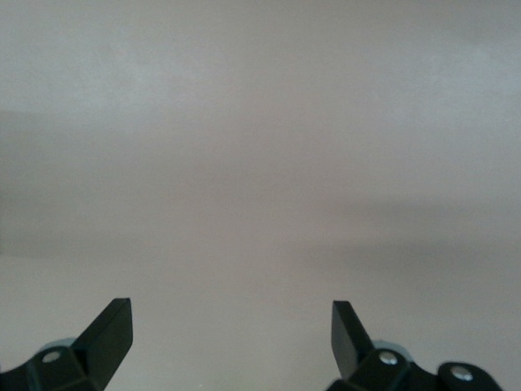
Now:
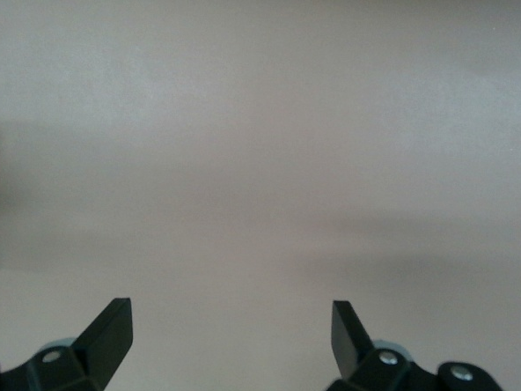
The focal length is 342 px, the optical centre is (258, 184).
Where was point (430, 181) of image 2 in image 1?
[424, 156]
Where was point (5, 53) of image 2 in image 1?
out of view
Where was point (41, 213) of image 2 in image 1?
[38, 200]
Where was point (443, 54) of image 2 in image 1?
[434, 24]
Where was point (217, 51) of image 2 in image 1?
[204, 31]
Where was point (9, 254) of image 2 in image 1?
[9, 241]
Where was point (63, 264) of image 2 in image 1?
[62, 250]
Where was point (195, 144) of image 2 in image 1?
[186, 126]
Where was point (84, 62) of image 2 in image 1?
[71, 48]
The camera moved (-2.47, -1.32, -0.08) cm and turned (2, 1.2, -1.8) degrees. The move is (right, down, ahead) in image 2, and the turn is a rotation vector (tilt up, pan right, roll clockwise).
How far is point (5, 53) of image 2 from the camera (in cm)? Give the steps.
Same point in image 1: out of view, so can't triangulate
Depth ≈ 54.0 cm
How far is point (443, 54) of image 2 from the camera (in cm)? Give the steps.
Same point in image 1: (434, 24)
Lens distortion: small
Without the rotation = (434, 24) rotated by (-2, -1.2, 1.8) degrees = (427, 45)
Parallax in x = 427 − 443 = -16 px
Pixels from centre = 427 − 258 = 169 px
Depth = (focal length × move right − pixels from centre × move ahead) ÷ parallax = (342 × (-2.47) − 169 × (-0.08)) ÷ (-16) = (-844.74 − (-13.52)) ÷ (-16) = -831.22 ÷ (-16) = 52.0 cm
